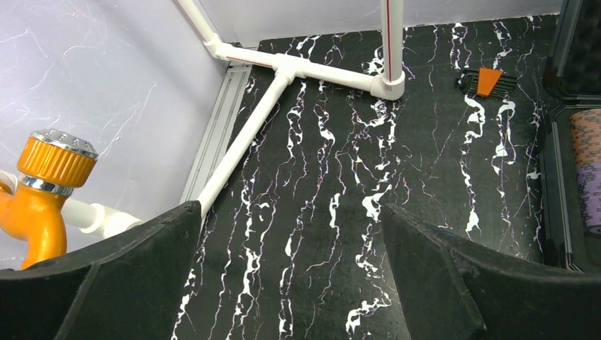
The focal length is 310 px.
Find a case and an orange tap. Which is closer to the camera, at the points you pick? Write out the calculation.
Case: pixel (573, 70), depth ≈ 36.5 cm
Orange tap: pixel (57, 161), depth ≈ 18.2 cm
Compare the depths: 18.2 < 36.5
Closer to the camera: orange tap
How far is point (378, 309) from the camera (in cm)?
37.0
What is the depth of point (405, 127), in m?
0.47
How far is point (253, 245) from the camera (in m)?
0.45
